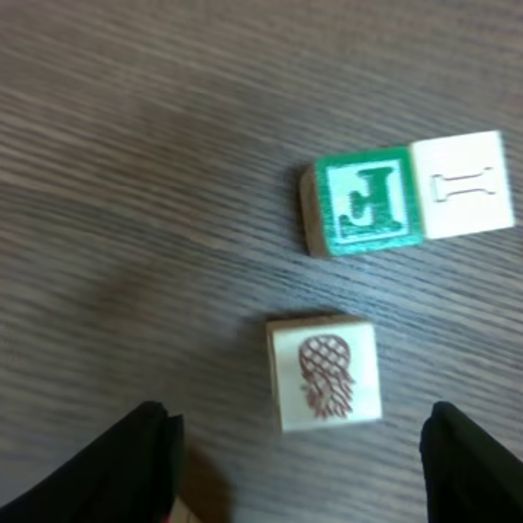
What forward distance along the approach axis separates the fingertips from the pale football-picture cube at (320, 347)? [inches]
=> 1.7 in
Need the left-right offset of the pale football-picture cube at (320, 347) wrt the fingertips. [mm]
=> 11 mm to the right
